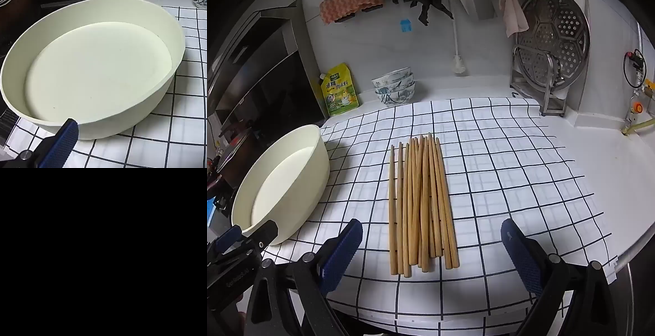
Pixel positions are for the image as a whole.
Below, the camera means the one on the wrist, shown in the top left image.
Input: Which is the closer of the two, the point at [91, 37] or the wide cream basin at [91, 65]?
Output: It looks like the wide cream basin at [91, 65] is nearer.
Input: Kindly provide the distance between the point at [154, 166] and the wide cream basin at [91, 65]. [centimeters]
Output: Just about 17.9 cm.
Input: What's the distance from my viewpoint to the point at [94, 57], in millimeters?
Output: 286 mm or so.
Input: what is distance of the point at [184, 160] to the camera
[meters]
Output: Looks like 0.167 m.
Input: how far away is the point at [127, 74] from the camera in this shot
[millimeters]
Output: I'd estimate 247 mm.
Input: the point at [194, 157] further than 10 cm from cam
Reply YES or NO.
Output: YES
